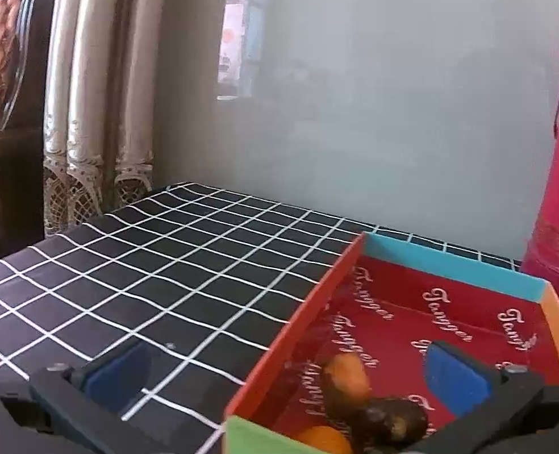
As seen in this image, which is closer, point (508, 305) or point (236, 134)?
point (508, 305)

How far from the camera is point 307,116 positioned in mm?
586

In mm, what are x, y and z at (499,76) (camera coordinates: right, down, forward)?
(282, -197, 471)

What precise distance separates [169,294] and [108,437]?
0.27 meters

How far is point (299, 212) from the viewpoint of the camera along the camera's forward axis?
56.8 cm

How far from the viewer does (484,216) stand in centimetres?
51.9

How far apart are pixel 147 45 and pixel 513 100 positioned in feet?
1.70

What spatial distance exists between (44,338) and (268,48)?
1.626 feet

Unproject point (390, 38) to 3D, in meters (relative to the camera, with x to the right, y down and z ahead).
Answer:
(0.147, -0.254, 0.515)

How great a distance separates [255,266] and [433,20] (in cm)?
39.4

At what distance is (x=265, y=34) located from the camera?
1.902 ft

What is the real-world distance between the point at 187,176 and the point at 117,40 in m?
0.25

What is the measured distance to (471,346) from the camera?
11.59 inches

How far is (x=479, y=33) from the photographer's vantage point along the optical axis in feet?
1.53

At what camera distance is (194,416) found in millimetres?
207

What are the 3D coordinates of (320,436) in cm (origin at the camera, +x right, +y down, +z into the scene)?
(1.7, 9.1, 16.8)

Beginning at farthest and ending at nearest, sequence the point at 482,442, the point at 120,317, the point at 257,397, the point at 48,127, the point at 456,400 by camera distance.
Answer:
the point at 48,127 > the point at 120,317 > the point at 257,397 > the point at 456,400 > the point at 482,442

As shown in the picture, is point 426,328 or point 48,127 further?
point 48,127

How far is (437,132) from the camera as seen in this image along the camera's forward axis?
52.1 cm

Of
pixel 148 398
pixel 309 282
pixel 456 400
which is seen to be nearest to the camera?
pixel 456 400

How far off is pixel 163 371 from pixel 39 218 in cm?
56.8

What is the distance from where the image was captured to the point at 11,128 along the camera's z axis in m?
0.62

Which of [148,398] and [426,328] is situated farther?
[426,328]
